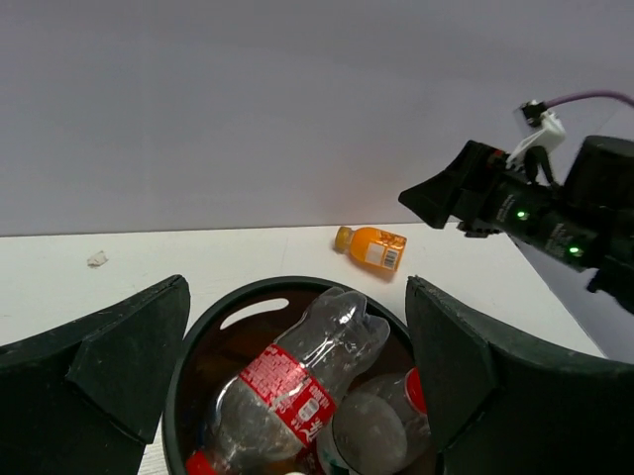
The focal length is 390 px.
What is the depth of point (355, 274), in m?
0.672
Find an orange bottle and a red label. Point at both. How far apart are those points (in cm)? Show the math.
Orange bottle: pixel (372, 246), depth ≈ 65.0 cm
Red label: pixel (282, 383), depth ≈ 23.6 cm
Offset in the image plane ≈ 14.4 cm
Depth offset = 65.0 − 23.6 = 41.4 cm
Straight-line distance = √(offset in the image plane² + depth offset²) = √(14.4² + 41.4²) = 43.8 cm
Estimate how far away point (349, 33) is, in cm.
46.9
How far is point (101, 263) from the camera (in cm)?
55.1
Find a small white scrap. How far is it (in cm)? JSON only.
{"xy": [95, 261], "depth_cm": 55.0}
